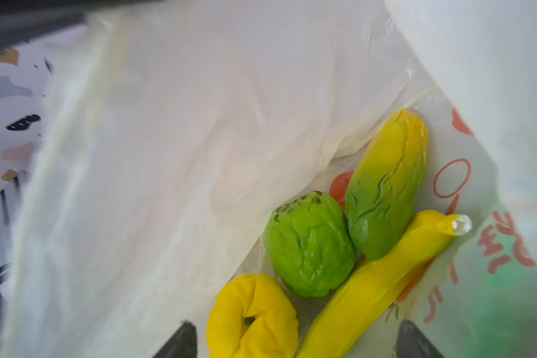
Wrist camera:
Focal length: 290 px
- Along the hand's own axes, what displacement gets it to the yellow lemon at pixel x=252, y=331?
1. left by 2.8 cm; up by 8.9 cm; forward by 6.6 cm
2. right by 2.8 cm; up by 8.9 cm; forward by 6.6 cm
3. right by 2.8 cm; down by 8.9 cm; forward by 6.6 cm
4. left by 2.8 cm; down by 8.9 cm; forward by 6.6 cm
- 4
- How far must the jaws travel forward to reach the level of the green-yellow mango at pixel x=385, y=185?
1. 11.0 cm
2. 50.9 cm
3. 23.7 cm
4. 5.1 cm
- 1
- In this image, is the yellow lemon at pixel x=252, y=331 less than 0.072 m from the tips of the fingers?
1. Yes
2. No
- 2
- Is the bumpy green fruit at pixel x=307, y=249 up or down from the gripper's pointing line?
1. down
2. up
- 1
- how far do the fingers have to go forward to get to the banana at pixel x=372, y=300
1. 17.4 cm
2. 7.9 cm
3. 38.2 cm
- 2
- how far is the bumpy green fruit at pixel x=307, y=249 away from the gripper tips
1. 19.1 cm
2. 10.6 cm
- 2
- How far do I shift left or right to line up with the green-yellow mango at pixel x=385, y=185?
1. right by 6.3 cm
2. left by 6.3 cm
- 1
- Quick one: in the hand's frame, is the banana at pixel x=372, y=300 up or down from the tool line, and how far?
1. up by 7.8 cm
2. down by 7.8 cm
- 2
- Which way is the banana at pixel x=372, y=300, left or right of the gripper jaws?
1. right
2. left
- 1
